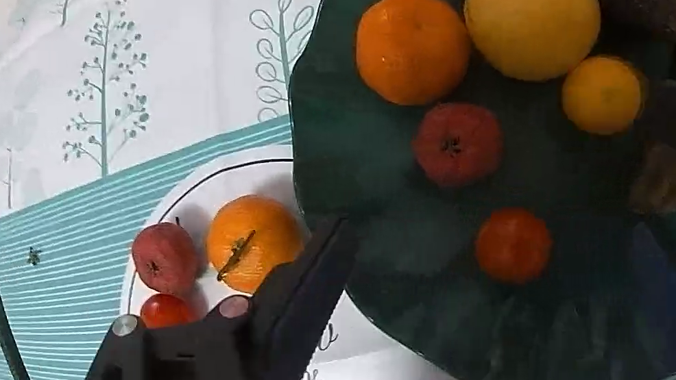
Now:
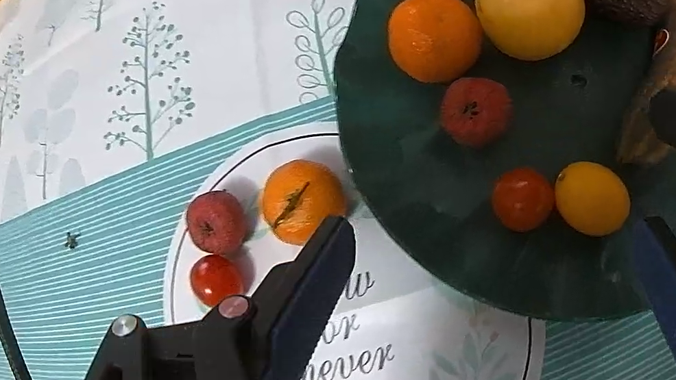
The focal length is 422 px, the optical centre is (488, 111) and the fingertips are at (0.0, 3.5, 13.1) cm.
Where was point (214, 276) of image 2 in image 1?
[166, 316]
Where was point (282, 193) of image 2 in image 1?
[227, 238]
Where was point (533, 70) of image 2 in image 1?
[533, 94]
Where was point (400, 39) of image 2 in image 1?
[369, 50]
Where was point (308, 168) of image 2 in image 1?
[259, 207]
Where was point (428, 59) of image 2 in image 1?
[402, 76]
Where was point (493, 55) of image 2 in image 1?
[484, 74]
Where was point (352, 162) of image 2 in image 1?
[306, 203]
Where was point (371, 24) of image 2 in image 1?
[338, 29]
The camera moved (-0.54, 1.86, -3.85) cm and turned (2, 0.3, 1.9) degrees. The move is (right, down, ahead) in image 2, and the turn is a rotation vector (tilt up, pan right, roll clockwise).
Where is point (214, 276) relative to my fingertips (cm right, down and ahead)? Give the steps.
Same point in image 1: (166, 316)
Lens distortion: too large to triangulate
Depth by eye ~ 15.7 cm
Right of the camera ~ -12.9 cm
Down from the camera ~ 7.7 cm
From the fingertips = (right, down, depth) - fingertips = (-12.9, 7.7, 15.7) - (0.0, 3.5, 13.1) = (-12.9, 4.2, 2.6) cm
Between the fingers? no
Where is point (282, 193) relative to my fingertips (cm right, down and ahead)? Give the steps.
Same point in image 1: (227, 238)
Lens distortion: too large to triangulate
Depth by eye ~ 16.4 cm
Right of the camera ~ -8.9 cm
Down from the camera ~ 3.5 cm
From the fingertips = (right, down, depth) - fingertips = (-8.9, 3.5, 16.4) - (0.0, 3.5, 13.1) = (-8.9, 0.0, 3.3) cm
Between the fingers? no
